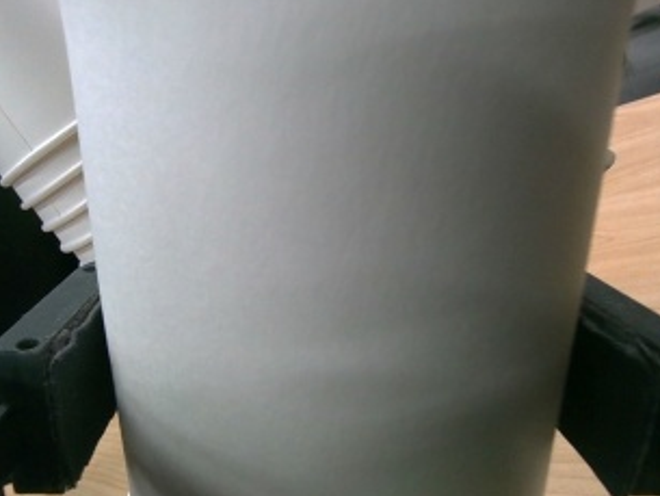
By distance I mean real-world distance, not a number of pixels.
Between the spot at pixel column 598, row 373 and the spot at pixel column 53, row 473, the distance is 0.08m.
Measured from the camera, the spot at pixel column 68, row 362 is 0.07m away.
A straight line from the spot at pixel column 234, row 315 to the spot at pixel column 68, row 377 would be 0.03m long.
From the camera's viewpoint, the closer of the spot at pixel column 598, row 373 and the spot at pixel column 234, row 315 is the spot at pixel column 234, row 315.
